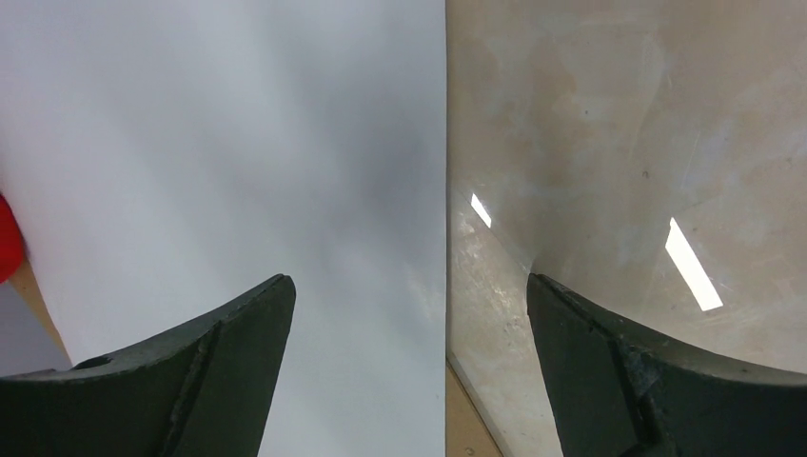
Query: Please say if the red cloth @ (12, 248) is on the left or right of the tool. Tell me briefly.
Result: Hmm, left.
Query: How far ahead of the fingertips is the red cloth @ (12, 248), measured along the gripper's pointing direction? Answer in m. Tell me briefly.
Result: About 0.080 m along the axis.
